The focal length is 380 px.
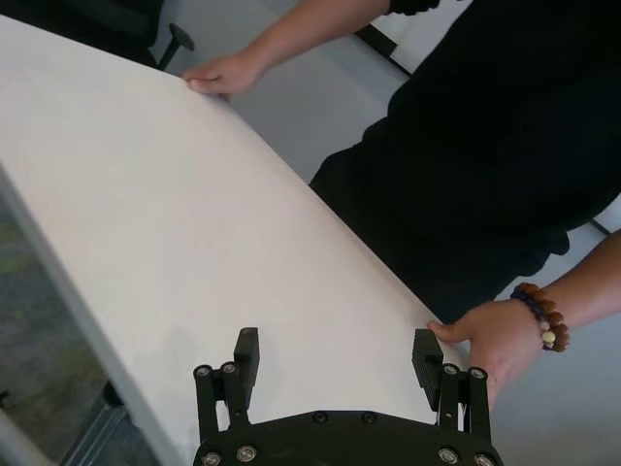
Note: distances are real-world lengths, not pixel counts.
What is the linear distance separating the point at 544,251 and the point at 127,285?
56.3 centimetres

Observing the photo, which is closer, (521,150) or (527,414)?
(521,150)

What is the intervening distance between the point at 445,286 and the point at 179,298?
1.502 ft

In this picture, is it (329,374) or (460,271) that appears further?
(460,271)

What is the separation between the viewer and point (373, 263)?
50.3 cm

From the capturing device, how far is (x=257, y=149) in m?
0.556

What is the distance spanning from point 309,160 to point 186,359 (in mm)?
1370

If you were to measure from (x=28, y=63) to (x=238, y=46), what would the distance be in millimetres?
1381

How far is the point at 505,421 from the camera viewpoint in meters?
1.352

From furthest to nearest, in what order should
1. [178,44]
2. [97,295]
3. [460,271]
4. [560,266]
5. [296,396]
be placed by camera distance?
[178,44], [560,266], [460,271], [296,396], [97,295]

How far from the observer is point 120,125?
372 mm

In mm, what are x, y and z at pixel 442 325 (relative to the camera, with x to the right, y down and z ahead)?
(157, 107, 453)

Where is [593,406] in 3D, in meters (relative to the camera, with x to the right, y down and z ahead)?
(0.907, 0.549, 1.215)

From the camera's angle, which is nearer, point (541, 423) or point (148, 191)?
point (148, 191)

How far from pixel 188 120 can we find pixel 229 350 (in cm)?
33.5

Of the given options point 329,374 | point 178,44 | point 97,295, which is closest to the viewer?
point 97,295

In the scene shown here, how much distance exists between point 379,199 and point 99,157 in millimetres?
408

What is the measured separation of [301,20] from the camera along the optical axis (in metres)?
0.578

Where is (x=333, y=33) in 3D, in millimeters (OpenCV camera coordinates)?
(36, -318, 600)

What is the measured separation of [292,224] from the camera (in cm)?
44.3

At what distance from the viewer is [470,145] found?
0.510 metres

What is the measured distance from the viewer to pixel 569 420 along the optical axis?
1255mm

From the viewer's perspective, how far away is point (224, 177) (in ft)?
1.399
